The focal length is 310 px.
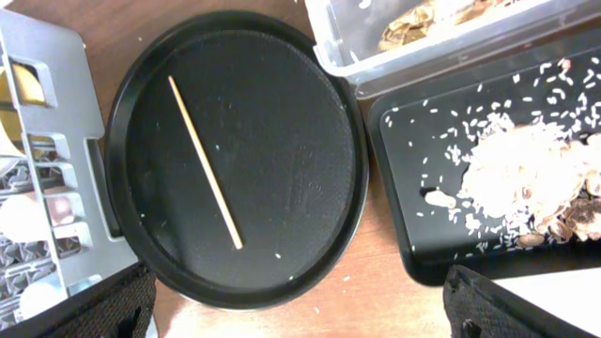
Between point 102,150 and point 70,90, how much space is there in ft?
0.296

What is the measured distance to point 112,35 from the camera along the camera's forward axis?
439 mm

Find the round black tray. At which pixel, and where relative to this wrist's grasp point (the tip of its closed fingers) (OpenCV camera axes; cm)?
(282,142), offset (-1.8, -6.5, 26.6)

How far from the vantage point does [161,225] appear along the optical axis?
42.6 cm

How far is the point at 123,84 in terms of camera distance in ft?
1.335

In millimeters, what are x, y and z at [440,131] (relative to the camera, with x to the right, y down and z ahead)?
(146, -37, 309)

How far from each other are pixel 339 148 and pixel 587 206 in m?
0.230

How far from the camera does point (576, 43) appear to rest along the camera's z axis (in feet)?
0.890

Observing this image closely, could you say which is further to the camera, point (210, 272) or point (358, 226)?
point (210, 272)

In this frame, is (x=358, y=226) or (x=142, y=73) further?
(x=142, y=73)

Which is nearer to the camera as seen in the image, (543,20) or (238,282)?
(543,20)

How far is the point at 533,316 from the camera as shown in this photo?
2.47 inches

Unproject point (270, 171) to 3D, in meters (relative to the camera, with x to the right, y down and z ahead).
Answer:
(-0.032, 0.004, 0.367)

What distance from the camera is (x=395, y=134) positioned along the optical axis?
323 mm

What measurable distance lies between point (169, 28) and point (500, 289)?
426mm

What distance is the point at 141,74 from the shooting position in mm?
407

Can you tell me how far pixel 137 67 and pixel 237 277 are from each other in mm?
305

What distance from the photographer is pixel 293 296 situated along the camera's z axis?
35.1 cm
